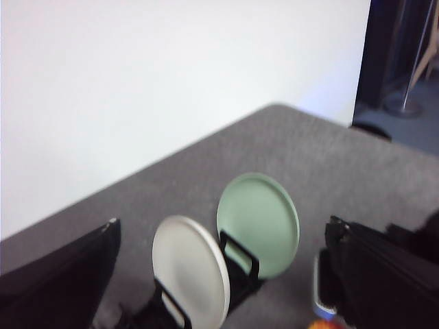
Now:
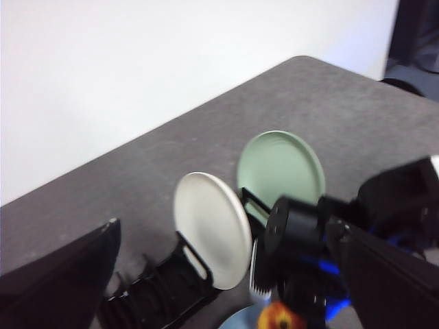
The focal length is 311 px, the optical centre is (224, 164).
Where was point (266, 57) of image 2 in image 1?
[243, 105]
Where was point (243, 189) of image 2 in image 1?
[221, 232]
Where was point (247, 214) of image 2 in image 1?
[226, 257]
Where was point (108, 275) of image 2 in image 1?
on the gripper
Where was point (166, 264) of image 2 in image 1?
[143, 314]
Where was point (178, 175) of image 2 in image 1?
[157, 219]
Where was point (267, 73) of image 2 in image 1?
[245, 119]
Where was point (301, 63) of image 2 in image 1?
[276, 109]
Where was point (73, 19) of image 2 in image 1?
[58, 71]
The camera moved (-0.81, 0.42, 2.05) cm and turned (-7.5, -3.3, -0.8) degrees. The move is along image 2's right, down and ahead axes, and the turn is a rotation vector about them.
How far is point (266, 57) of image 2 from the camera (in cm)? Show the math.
Same point in image 1: (243, 105)
Lens distortion: small
With the camera's turn undone = (243, 105) rotated by (7.5, 3.3, 0.8) degrees = (263, 61)
Parallax in y = 61 - 57 = 4 px, too small to triangulate
Estimated depth ≈ 110.4 cm
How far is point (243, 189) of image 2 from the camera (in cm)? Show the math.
Same point in image 1: (221, 232)
Lens distortion: small
With the camera's turn undone = (221, 232) rotated by (7.5, 3.3, 0.8) degrees = (238, 190)
Parallax in x = 238 - 243 = -5 px, too small to triangulate
Estimated depth ≈ 63.4 cm
